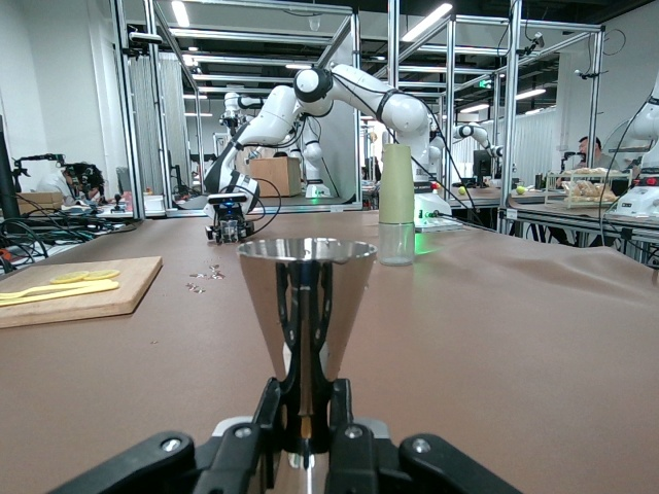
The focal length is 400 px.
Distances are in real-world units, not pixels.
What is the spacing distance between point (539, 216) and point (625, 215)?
0.362 metres

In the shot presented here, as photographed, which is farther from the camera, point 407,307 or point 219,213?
point 219,213

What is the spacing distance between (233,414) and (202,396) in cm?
4.0

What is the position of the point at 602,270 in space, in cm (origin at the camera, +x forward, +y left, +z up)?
(68.9, -47.0, -3.3)

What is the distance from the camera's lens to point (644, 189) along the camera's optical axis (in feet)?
4.863

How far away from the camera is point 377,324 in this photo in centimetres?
48.0

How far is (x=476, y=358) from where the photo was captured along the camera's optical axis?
15.23 inches

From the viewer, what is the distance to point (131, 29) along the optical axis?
5.491 feet

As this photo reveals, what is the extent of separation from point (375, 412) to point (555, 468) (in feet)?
0.397

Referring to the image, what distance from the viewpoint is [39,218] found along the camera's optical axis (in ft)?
4.571

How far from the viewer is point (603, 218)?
4.931 ft

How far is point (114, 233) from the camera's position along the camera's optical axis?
1.418m

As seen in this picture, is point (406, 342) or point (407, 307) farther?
point (407, 307)

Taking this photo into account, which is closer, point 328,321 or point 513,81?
point 328,321

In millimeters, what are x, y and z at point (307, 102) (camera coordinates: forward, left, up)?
(1156, 75, 433)

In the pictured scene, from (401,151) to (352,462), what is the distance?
0.711 metres

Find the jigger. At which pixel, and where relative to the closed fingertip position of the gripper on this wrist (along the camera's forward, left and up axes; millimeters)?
(307, 293), offset (-47, -3, 50)

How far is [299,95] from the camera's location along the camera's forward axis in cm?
113.5
